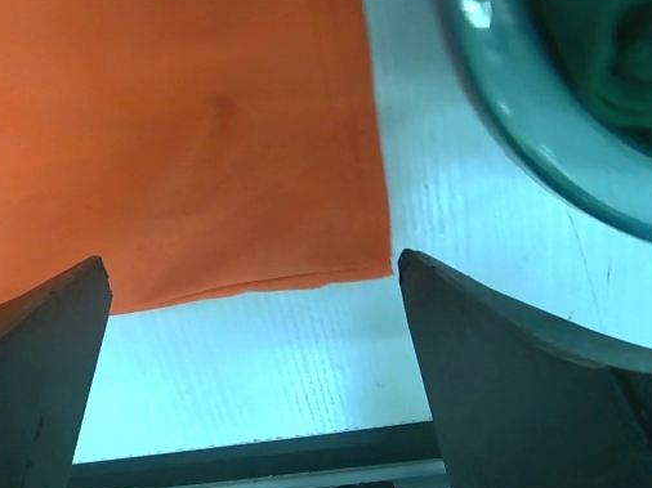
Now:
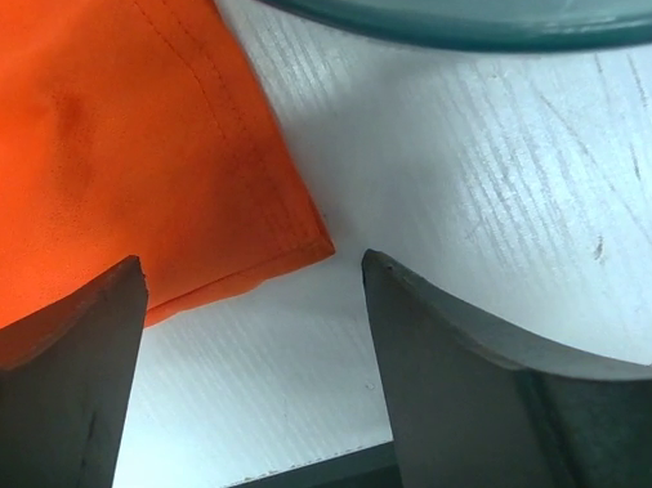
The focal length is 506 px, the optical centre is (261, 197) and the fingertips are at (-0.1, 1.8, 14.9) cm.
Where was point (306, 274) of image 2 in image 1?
[363, 285]
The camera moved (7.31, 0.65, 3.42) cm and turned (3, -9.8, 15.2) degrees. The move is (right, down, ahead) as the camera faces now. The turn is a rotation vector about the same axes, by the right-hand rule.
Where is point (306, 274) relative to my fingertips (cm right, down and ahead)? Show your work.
Match in image 1: (363, 285)
Lens distortion: small
Without the rotation = (363, 285) rotated by (-3, 9.8, -15.2) degrees = (483, 274)
Shift in x = 483 - 306 = 177 px
Pixels from centre = 483 - 261 = 222 px
Depth = (focal length · move right - pixels from centre · move ahead) / shift = (506 · 7.31 - 222 · 3.42) / 177 = (3698.86 - 759.24) / 177 = 2939.62 / 177 = 16.6 cm
Right of the camera = (x - centre x) · depth / focal length = (306 - 261) · 16.6 / 506 = 1.5 cm
Down from the camera = (y - centre y) · depth / focal length = (274 - 197) · 16.6 / 506 = 2.5 cm
Offset = (right, down, depth) - fingertips = (1.5, 2.5, 16.6) - (-0.1, 1.8, 14.9) = (1.6, 0.7, 1.7) cm
Would the fingertips close on that exact spot? maybe
